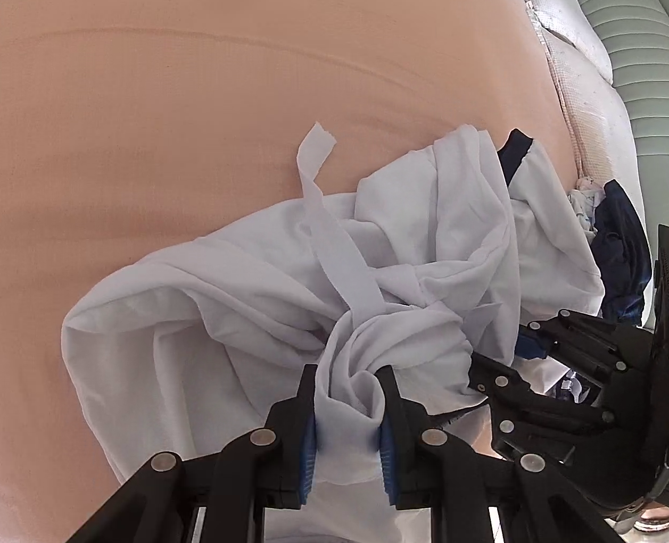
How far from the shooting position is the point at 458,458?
0.217ft

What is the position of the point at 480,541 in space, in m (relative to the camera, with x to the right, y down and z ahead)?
(0.026, 0.049, 0.040)

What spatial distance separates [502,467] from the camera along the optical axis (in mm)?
65

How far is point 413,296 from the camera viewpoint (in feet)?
0.438

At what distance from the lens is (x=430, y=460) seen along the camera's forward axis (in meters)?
0.070

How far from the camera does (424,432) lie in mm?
78

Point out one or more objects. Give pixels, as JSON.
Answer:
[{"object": "bed", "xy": [138, 111]}]

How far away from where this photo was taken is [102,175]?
0.141 metres

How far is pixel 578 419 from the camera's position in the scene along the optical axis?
9.9cm

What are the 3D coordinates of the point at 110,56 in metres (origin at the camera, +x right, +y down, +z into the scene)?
(-0.140, -0.136, 0.135)

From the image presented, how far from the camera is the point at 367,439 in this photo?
0.304 ft
